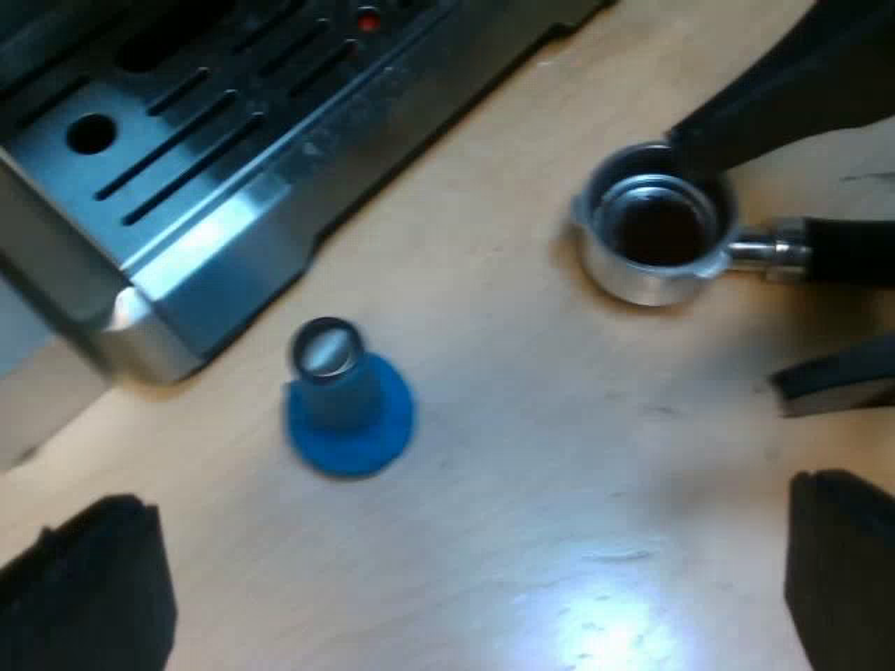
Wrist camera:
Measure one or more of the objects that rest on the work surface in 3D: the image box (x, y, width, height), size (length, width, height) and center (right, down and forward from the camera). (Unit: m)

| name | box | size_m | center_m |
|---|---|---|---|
| blue coffee tamper | [285, 317, 129, 161] | [0.047, 0.039, 0.069] | [-0.035, 0.024, 0.301] |

